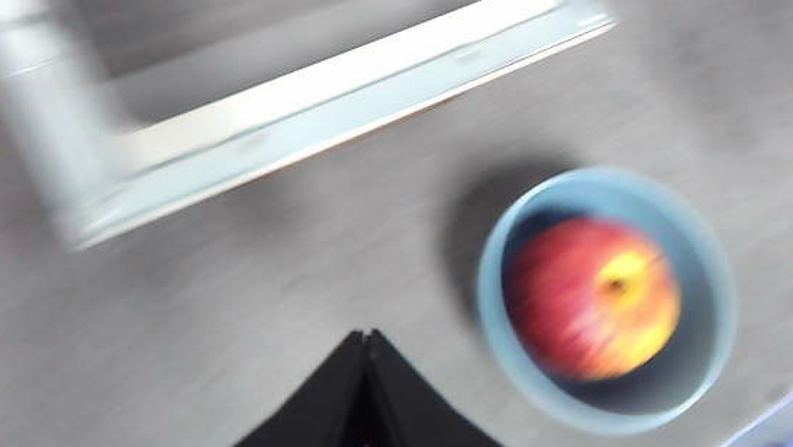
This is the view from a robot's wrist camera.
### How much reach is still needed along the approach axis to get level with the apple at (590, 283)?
About 0.150 meters, forward only.

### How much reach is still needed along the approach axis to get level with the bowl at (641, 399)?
About 0.147 meters, forward only.

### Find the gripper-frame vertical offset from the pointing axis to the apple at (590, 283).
You'd move 0.058 meters down.

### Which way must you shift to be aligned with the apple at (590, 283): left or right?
I'd say right.

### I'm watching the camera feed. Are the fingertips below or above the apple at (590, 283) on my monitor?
In the 2D image, the fingertips are below the apple at (590, 283).

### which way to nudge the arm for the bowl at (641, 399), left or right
Right, that's it.

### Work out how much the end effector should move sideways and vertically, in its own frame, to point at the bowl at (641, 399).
The gripper should go 0.130 meters right and 0.117 meters down.

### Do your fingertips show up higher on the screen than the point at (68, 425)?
Yes.

